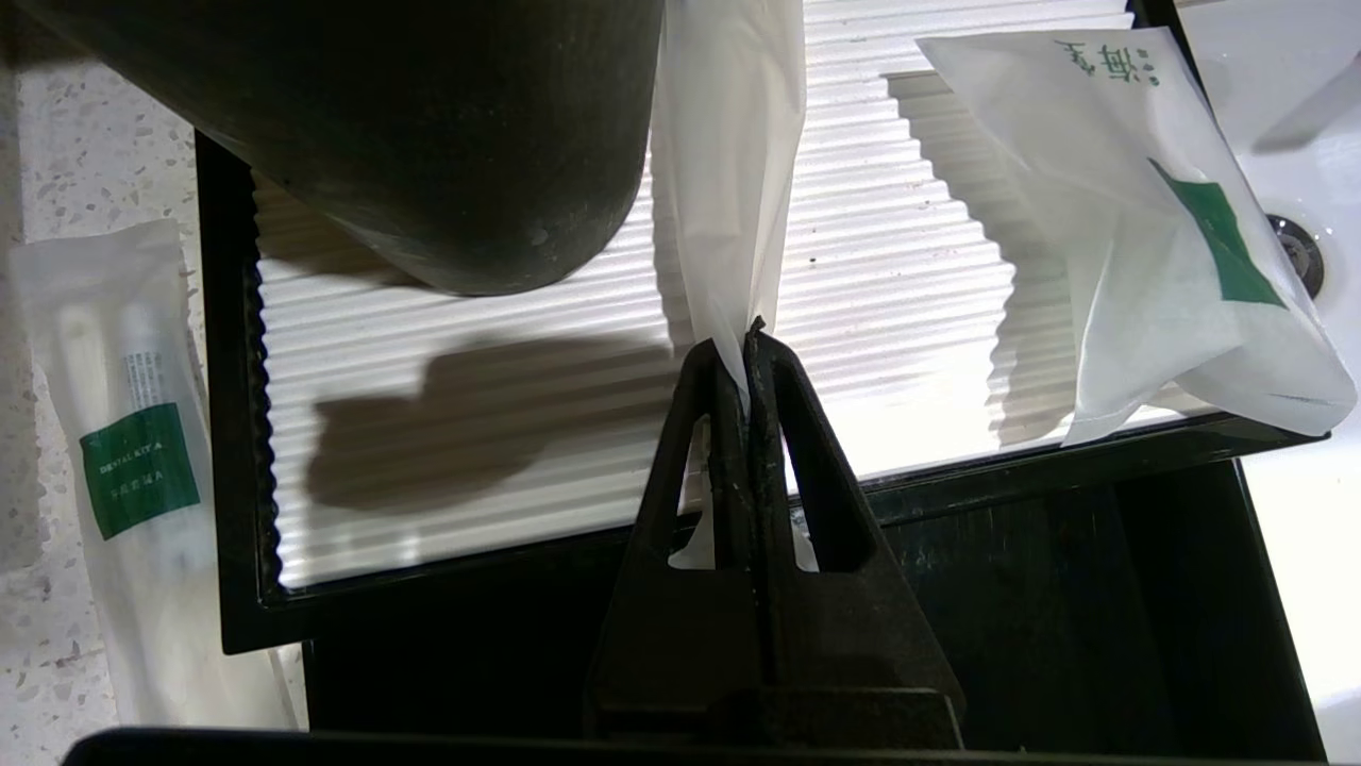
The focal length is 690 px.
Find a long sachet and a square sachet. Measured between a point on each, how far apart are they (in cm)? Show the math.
Long sachet: at (728, 161), depth ~ 12.7 cm
Square sachet: at (1148, 233), depth ~ 11.2 cm
Gap in the image plane ~ 7.0 cm
Depth gap = 12.7 - 11.2 = 1.5 cm
Total distance = sqrt(gap in the image plane**2 + depth gap**2) = sqrt(7.0**2 + 1.5**2) = 7.2 cm
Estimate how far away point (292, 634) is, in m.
0.120
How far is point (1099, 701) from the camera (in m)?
0.176
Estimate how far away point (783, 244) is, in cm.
13.7
